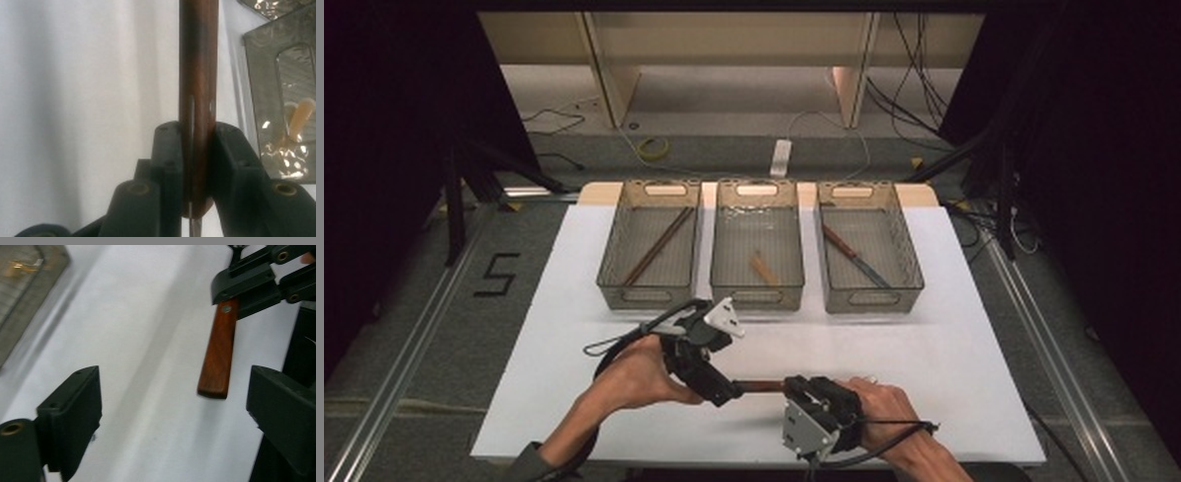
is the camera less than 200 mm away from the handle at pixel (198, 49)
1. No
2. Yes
2
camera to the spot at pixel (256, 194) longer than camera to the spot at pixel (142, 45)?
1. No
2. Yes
1
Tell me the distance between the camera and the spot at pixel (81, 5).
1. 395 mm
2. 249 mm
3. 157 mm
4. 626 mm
3
